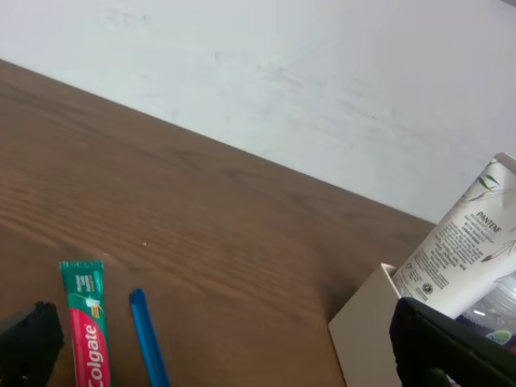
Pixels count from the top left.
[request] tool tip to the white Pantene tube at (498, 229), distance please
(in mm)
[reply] 246 mm.
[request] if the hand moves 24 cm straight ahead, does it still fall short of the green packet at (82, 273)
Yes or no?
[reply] No.
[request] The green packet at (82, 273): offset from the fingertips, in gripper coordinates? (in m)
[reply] 0.110 m left / 0.110 m down / 0.155 m forward.
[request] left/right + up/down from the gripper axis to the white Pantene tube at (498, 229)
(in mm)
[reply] 197 mm right / 56 mm down.
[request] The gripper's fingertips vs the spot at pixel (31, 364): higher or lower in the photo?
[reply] Higher.
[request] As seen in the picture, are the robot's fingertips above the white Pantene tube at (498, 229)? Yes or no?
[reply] No.
